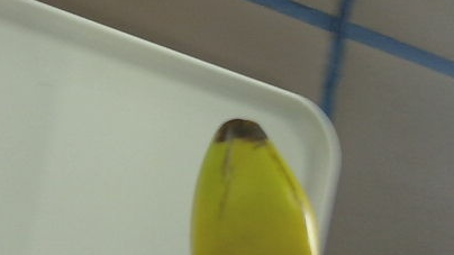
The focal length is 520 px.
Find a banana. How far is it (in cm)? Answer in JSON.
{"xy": [254, 237], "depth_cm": 11.9}
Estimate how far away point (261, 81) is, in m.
0.289
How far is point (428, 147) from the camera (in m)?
0.323
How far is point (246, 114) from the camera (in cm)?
28.2
